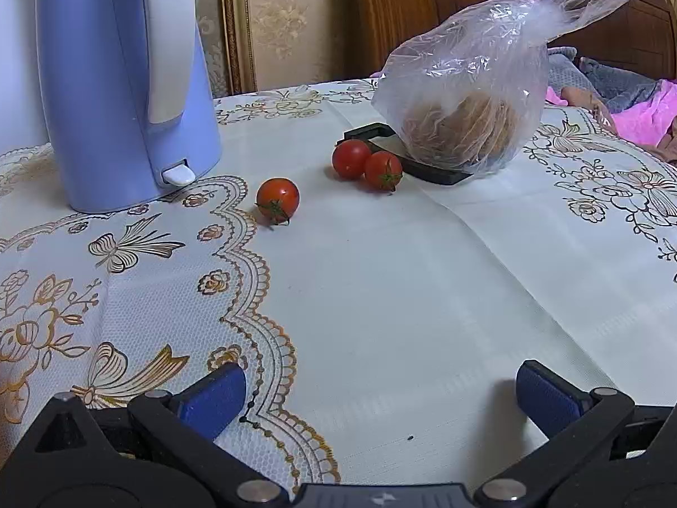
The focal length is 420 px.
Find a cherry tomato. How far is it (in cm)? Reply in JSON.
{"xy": [276, 196], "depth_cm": 23.6}
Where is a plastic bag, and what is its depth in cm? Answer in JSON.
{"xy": [460, 92], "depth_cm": 23.0}
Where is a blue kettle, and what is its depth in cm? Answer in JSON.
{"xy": [130, 117], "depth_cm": 23.5}
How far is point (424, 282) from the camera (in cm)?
20.1
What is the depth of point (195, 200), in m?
0.271
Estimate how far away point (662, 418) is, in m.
0.077
